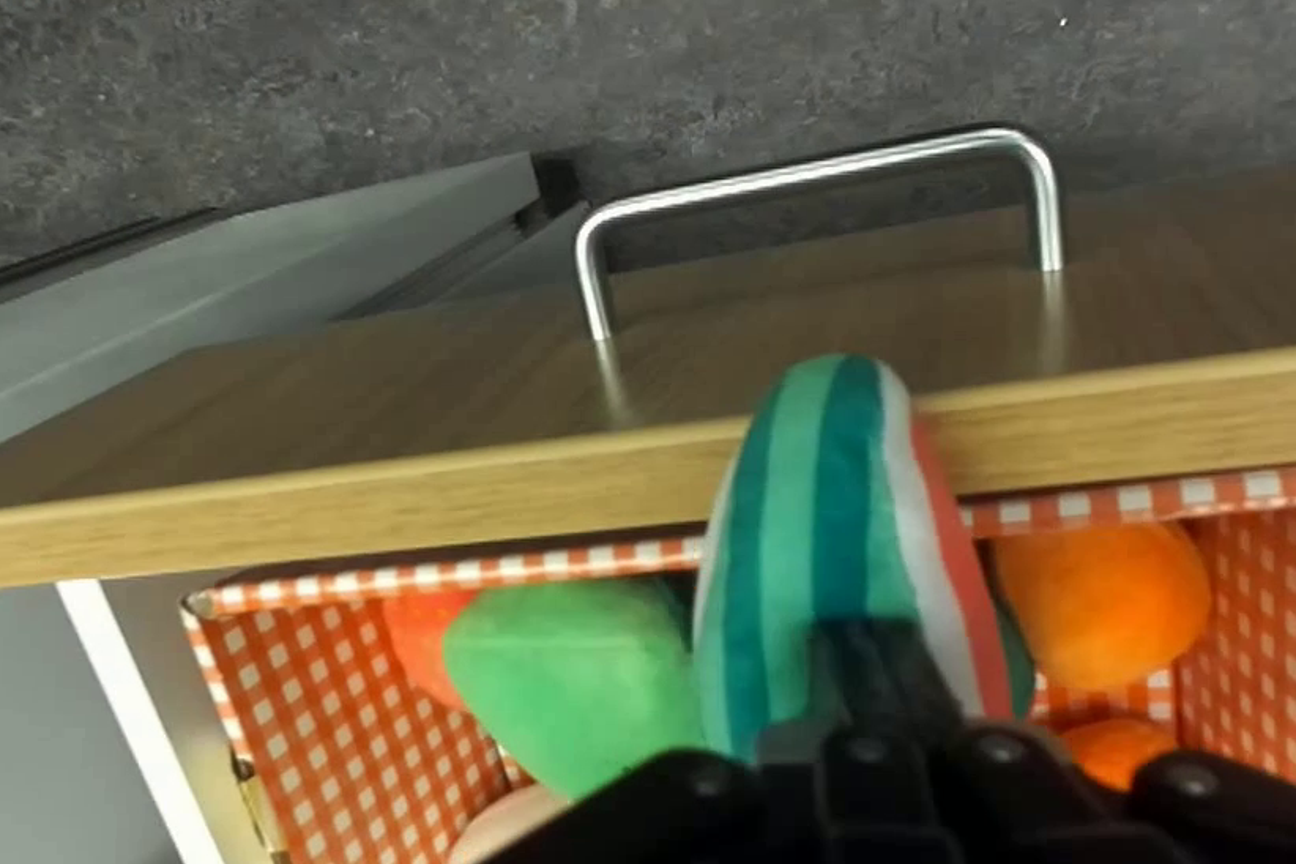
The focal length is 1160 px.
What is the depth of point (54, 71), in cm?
116.4
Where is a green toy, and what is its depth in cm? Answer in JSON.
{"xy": [565, 677], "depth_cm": 26.9}
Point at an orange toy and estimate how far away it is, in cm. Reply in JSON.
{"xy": [1101, 603], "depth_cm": 26.6}
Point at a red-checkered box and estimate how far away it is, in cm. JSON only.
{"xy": [1290, 628], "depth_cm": 24.9}
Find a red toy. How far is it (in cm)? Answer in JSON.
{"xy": [423, 628], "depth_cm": 32.0}
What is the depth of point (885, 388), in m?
0.182
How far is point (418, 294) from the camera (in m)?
0.742
